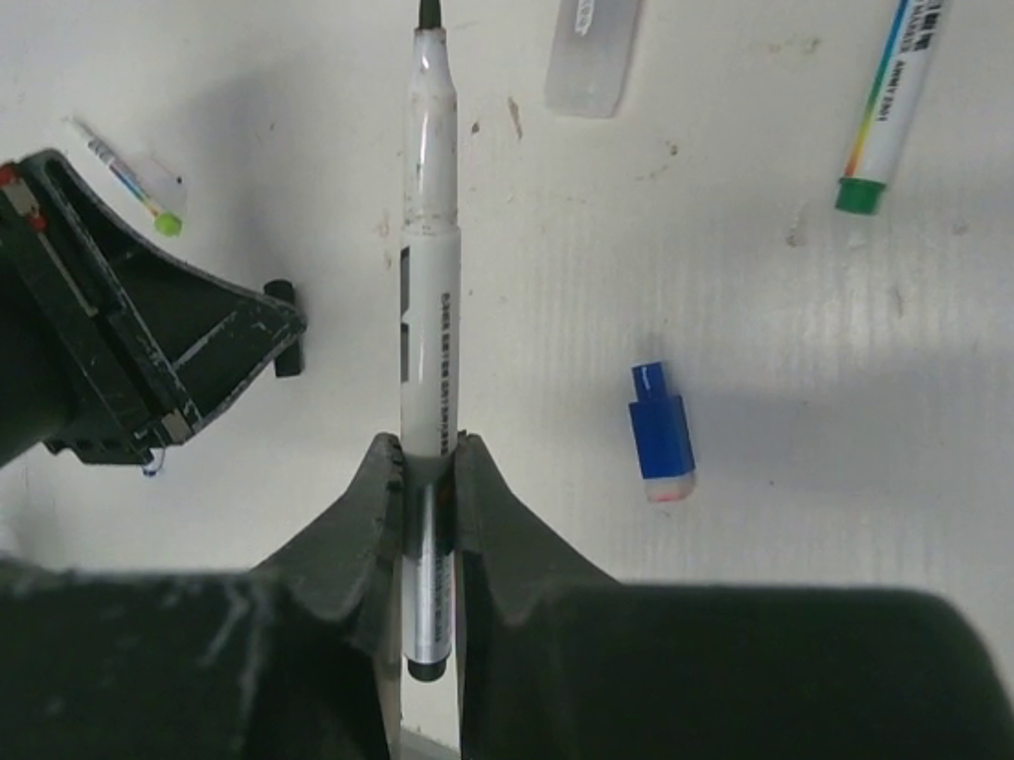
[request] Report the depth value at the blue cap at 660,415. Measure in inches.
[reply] It's roughly 8.0 inches from the lens.
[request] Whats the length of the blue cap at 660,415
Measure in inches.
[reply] Roughly 1.3 inches.
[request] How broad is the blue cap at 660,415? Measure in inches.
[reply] Roughly 0.6 inches.
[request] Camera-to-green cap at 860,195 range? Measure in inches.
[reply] Around 6.8 inches.
